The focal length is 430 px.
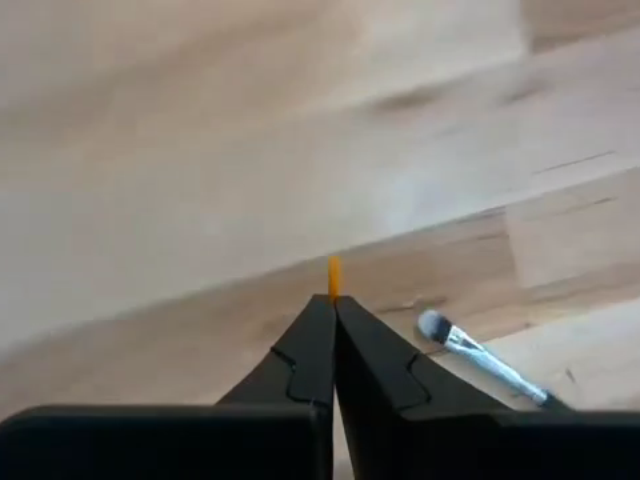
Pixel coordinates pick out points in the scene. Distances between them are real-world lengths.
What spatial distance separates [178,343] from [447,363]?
90 mm

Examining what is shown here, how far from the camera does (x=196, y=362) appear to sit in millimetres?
138

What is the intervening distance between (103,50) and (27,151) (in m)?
0.038

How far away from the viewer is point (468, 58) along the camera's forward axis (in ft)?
0.455

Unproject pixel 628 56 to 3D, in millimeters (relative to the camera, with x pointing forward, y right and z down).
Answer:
(146, 99, -59)

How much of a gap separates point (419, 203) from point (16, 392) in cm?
14.3

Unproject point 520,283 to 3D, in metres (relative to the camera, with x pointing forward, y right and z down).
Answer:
(0.151, 0.067, 0.015)

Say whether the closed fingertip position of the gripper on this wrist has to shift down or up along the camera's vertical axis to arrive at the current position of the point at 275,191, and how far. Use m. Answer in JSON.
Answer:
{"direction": "up", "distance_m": 0.035}

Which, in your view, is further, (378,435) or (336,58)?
(336,58)

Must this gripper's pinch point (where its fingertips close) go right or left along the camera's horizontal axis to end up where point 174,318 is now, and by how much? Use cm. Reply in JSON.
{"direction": "left", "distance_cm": 4.9}

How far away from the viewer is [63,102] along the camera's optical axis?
0.122 metres

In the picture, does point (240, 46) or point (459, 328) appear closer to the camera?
point (240, 46)

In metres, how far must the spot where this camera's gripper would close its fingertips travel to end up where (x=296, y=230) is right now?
0.037

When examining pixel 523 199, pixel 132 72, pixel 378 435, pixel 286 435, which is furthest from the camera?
pixel 523 199

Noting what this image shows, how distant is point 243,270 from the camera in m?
0.136

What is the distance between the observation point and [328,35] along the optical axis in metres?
0.131

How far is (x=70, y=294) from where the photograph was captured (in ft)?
0.424

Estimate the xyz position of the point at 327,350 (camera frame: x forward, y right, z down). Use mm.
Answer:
(75, 1, 19)

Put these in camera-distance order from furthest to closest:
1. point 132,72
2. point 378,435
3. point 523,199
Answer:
point 523,199, point 132,72, point 378,435

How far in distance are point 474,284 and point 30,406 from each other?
15.1 cm

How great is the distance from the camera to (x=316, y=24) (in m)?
0.131

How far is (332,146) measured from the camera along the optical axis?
13.6cm

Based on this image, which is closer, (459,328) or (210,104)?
(210,104)

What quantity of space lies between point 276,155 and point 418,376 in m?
0.087

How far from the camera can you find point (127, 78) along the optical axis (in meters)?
0.124

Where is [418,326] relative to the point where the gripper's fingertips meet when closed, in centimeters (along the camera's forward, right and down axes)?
(3.7, 3.1, 0.9)
